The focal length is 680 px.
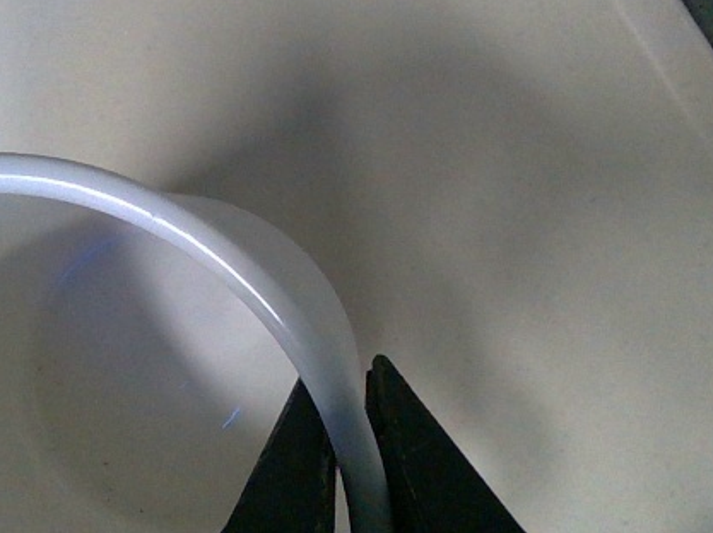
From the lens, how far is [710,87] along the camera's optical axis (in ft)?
0.62

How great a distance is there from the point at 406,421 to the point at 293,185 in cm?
11.1

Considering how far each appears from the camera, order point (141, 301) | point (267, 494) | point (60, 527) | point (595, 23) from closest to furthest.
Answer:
point (267, 494)
point (60, 527)
point (141, 301)
point (595, 23)

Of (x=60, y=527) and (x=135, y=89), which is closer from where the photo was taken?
(x=60, y=527)

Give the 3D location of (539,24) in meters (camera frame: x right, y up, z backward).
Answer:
(0.051, 0.068, -0.192)

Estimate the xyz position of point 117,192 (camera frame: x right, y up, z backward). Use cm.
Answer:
(-2.7, 0.8, -7.5)

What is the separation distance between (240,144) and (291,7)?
42 mm

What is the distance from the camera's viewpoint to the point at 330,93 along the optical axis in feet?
0.61

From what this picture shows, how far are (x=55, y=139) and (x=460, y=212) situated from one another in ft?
0.38

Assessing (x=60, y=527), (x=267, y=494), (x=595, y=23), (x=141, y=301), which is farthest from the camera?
(x=595, y=23)

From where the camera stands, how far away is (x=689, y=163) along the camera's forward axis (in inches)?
7.53

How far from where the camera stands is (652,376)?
18.8cm

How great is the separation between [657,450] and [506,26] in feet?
0.40

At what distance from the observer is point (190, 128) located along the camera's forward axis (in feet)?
0.61

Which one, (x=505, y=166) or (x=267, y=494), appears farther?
(x=505, y=166)

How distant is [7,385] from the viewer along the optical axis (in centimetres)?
15.3

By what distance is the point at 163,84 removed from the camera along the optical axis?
0.608 feet

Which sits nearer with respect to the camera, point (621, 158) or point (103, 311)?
point (103, 311)

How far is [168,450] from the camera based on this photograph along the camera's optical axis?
0.17 metres

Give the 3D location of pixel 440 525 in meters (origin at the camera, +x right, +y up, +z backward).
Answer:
(0.008, -0.025, -0.070)

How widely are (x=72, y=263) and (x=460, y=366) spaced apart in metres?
0.10

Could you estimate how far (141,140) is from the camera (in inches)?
7.24

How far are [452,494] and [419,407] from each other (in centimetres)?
1.7
